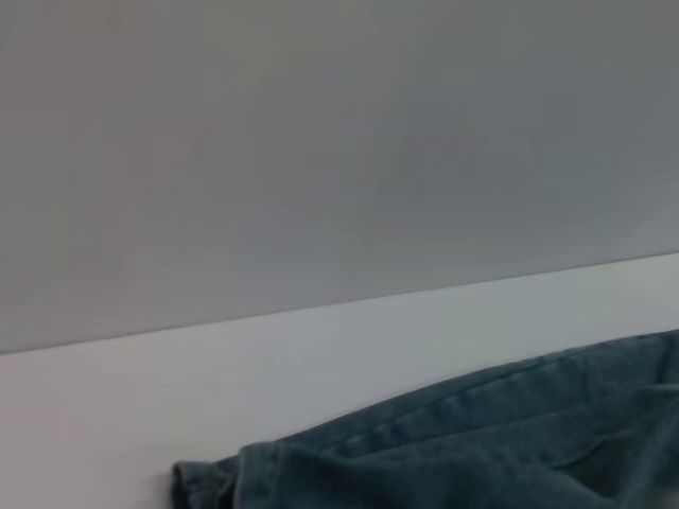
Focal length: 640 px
The point at column 52, row 325 is more remote from the camera than the point at column 204, row 92 by 5.7 cm.
The distance from the camera to the point at column 458, row 375 is 38.1 cm.
From the lens, the point at column 67, row 133 is about 25.3 cm away.
A string stretched from the point at column 302, row 33 to the point at column 458, row 375 would measure 21.8 cm.
